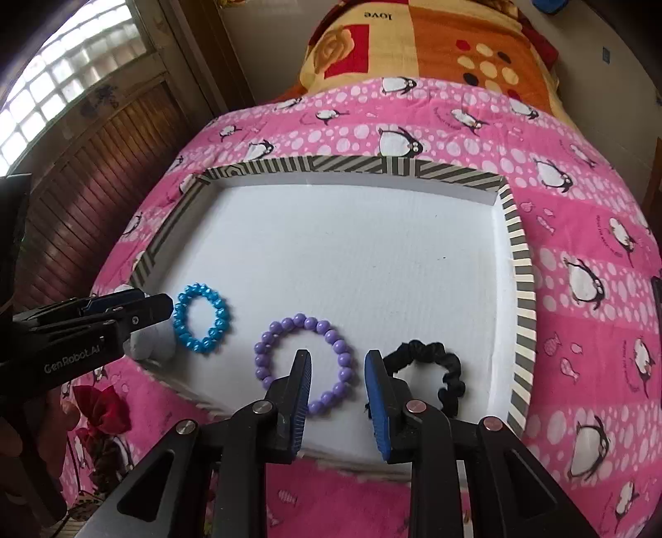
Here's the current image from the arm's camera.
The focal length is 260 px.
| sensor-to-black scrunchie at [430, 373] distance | 0.142 metres |
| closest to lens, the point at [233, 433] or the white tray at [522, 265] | the point at [233, 433] |
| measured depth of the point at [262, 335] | 0.170 metres |
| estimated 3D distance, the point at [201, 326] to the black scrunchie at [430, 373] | 0.177 metres |
